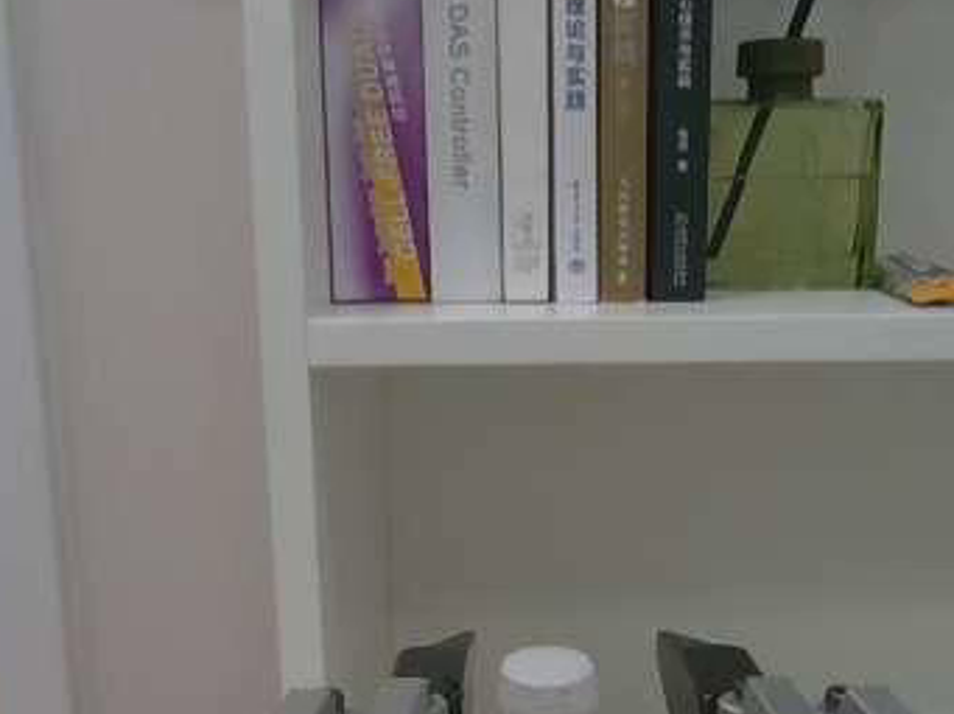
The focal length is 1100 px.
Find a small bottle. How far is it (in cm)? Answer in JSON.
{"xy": [544, 684], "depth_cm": 43.8}
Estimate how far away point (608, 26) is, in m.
0.450
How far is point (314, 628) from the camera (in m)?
0.444
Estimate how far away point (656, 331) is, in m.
0.423
